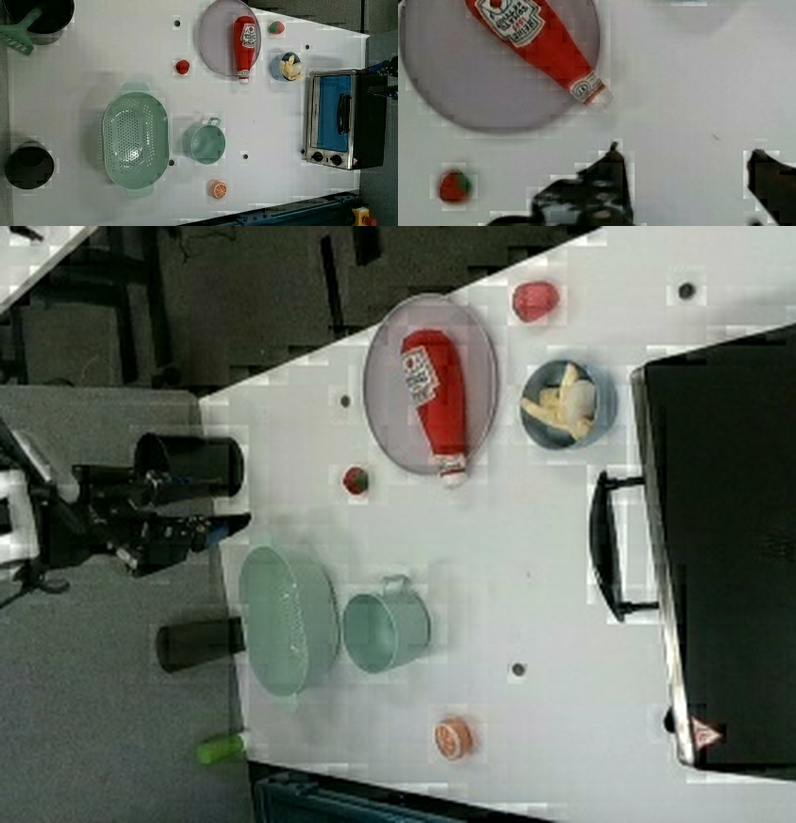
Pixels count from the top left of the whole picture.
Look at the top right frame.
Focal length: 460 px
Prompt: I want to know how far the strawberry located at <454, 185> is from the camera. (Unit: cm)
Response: That's 58.7 cm.

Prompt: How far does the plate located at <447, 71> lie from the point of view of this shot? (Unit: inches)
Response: Maybe 22.5 in.

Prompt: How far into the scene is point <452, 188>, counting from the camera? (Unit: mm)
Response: Depth: 587 mm.

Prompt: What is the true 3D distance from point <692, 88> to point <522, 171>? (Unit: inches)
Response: About 9.5 in apart.

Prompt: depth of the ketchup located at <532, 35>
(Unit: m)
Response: Around 0.533 m.

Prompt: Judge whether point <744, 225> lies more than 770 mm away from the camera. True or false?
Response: false

